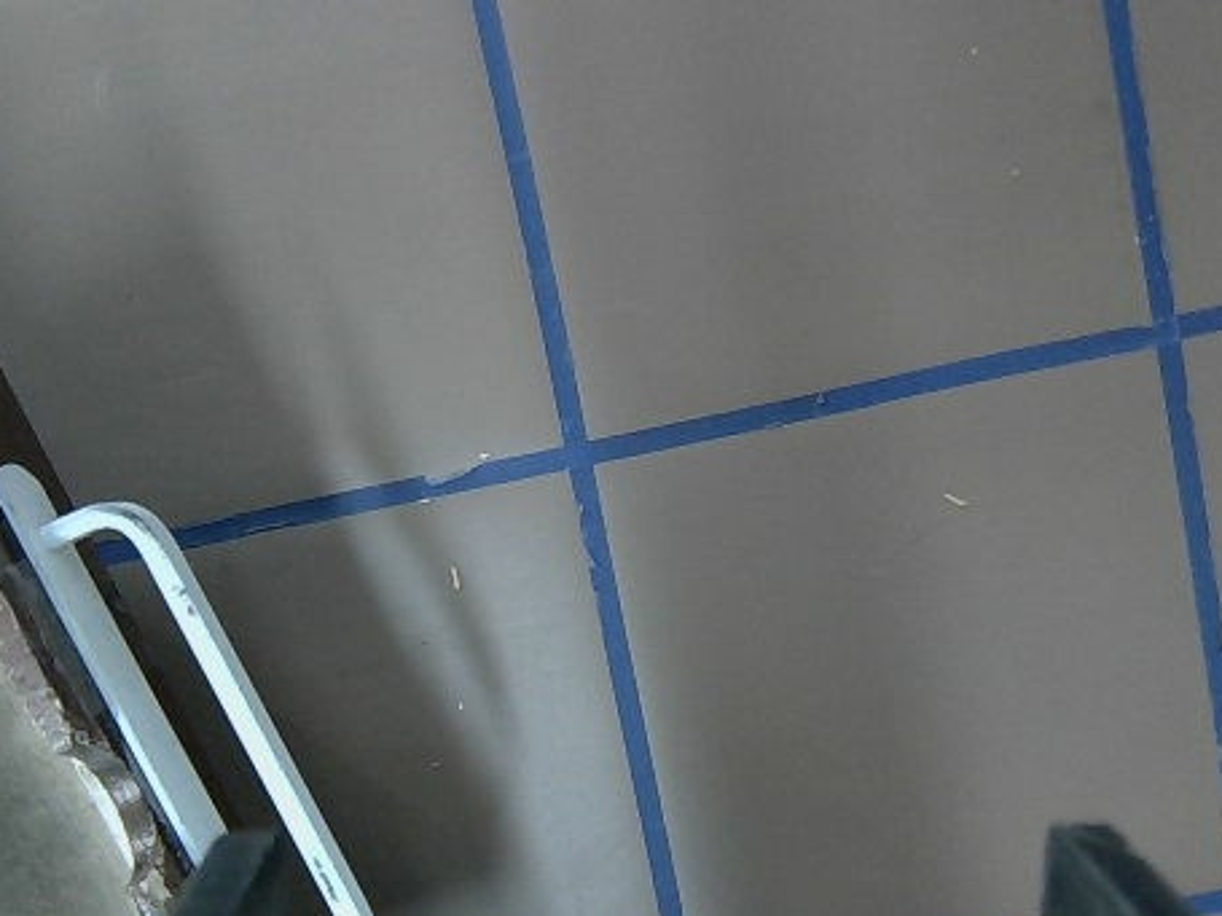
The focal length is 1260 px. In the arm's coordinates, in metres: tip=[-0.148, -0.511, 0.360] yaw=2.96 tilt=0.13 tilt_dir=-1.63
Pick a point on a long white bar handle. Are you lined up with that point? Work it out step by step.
Long white bar handle: at (47, 533)
Where the gripper would land: (636, 580)
Gap right in the image ≈ -0.170 m
Gap up in the image ≈ 0.031 m
Image right, in the arm's axes = (cos(yaw), sin(yaw)) = (cos(2.96), sin(2.96)) = (-0.984, 0.181)
Image up, in the arm's axes = (-sin(yaw), cos(yaw)) = (-0.181, -0.984)
Move = gap right * image right + gap up * image up = -0.170 * (-0.984, 0.181) + 0.031 * (-0.181, -0.984) = (0.162, -0.061) m
Goal = tip + move = (-0.148, -0.511) + (0.162, -0.061) = (0.014, -0.572) m
Length of the move = sqrt(0.162^2 + (-0.061)^2) = 0.173 m
Lined up (within 0.02 m)? 0.173 >= 0.02, so no
